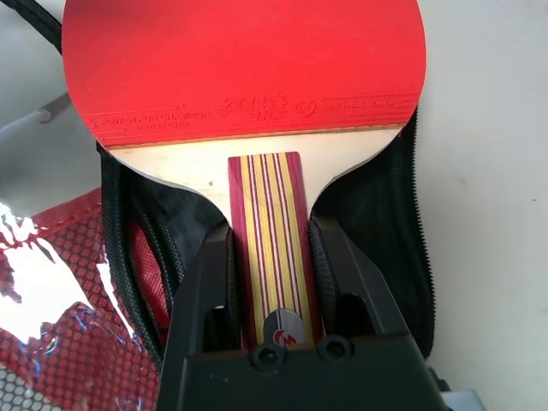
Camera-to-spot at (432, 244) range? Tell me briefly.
16 centimeters, roughly.

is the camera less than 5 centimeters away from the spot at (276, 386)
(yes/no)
no

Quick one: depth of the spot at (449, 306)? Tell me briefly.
Looks like 15 centimeters.

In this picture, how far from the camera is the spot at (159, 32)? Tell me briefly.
The spot at (159, 32) sits about 13 centimeters away.

